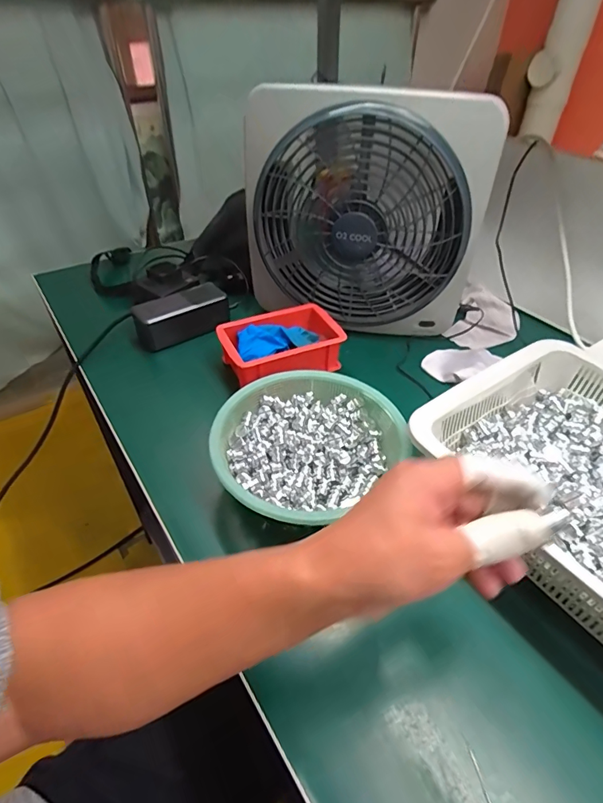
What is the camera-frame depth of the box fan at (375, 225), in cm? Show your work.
Opposite edges: (243, 137), (507, 137)
Physical span across the view ≈ 34.3 cm
Span in pixels = 507 - 243 = 264 px
Focal length ≈ 430 px
Distance = focal length · physical span / span in pixels = 430 · 34.3 / 264 = 55.9 cm
